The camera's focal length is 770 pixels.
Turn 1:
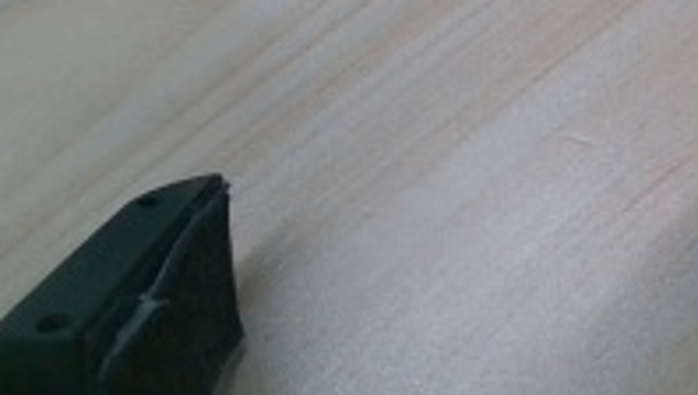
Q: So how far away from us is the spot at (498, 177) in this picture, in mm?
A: 114
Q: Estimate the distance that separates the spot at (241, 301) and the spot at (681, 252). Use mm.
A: 63
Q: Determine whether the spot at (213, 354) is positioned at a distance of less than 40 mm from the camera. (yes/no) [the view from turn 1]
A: no
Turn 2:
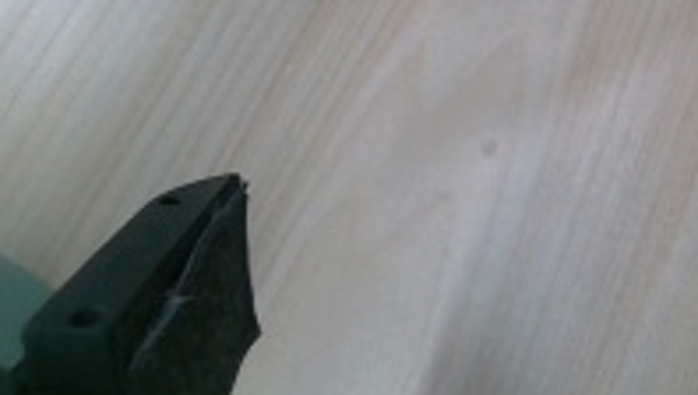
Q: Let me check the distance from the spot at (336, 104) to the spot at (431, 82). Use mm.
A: 24
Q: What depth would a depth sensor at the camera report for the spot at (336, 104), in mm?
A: 186
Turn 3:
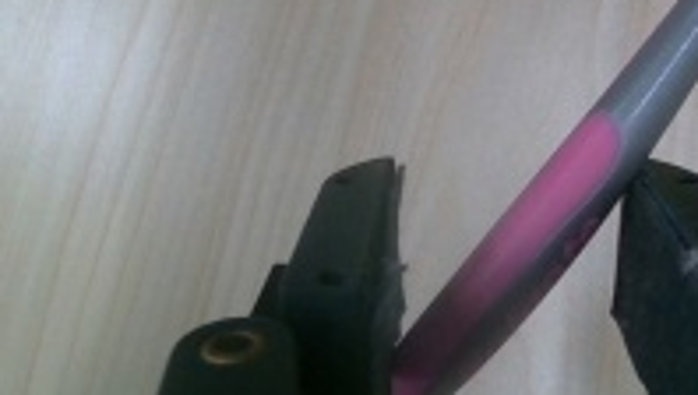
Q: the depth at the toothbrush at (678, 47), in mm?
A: 76
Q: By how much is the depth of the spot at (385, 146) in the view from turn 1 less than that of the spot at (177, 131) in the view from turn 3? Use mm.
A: 101
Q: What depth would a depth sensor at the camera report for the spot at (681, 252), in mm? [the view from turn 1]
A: 105
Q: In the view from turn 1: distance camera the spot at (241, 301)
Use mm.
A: 109
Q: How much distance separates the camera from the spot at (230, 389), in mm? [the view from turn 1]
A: 103
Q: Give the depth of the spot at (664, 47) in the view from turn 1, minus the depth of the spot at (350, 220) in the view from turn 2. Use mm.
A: -54
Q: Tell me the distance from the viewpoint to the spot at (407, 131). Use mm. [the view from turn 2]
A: 179
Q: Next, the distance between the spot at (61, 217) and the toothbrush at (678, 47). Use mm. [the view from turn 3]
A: 194
